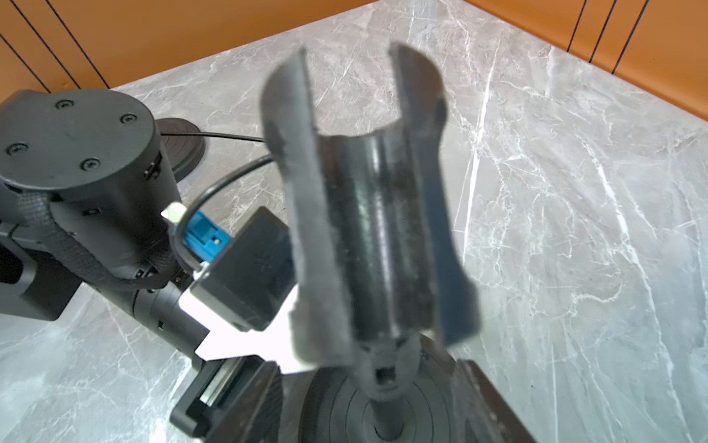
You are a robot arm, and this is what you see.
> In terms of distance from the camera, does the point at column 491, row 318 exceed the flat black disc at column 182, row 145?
no
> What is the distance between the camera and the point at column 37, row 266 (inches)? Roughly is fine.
7
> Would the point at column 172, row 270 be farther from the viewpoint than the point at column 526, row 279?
no
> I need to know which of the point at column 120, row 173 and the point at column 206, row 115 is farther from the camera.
point at column 206, row 115
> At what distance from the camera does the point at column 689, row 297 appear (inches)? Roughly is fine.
9
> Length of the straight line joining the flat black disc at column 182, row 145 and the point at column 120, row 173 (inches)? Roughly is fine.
11
